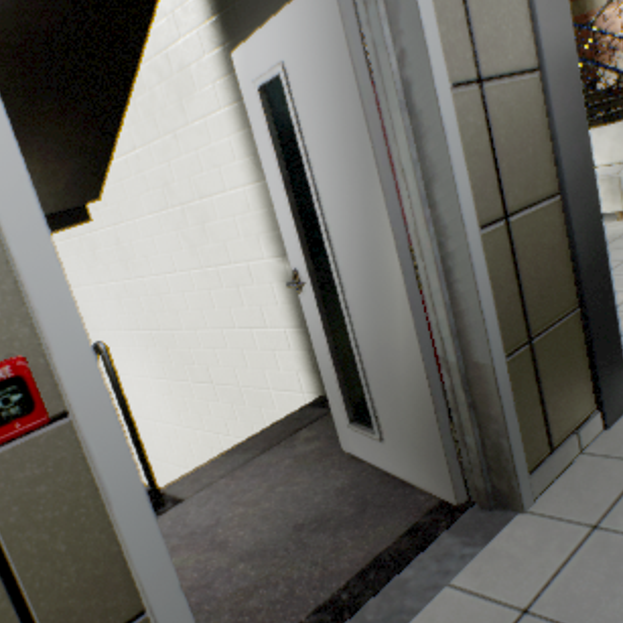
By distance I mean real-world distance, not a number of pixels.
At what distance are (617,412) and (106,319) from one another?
5.15 meters

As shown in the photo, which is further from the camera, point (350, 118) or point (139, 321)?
point (139, 321)

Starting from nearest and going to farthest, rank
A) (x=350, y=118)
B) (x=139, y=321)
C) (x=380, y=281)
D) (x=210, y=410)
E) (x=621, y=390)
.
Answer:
1. (x=350, y=118)
2. (x=380, y=281)
3. (x=621, y=390)
4. (x=210, y=410)
5. (x=139, y=321)

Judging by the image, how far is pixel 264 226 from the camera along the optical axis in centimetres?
437

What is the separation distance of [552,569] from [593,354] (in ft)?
3.63

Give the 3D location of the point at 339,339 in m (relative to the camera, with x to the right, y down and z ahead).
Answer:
(0.14, 0.15, 3.16)

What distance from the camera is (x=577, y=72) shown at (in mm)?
2818

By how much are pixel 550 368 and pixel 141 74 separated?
12.0 feet

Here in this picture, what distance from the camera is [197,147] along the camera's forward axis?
4.62 meters

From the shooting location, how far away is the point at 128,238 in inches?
228

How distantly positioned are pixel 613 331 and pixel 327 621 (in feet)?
6.13

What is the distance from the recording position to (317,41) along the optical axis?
8.08 ft

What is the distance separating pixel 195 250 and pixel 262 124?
2.14 metres

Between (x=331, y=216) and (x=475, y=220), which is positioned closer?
(x=475, y=220)

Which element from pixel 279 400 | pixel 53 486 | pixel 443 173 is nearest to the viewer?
pixel 53 486

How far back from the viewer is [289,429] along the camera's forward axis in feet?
13.3

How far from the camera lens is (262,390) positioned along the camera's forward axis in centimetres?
506

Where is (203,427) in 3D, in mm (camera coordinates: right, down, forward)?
(-991, 1088, 5979)

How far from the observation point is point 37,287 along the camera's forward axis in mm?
1322

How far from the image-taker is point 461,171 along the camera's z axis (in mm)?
2266

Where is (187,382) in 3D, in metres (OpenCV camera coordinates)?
(-1.12, 0.66, 5.91)

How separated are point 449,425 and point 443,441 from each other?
7 centimetres
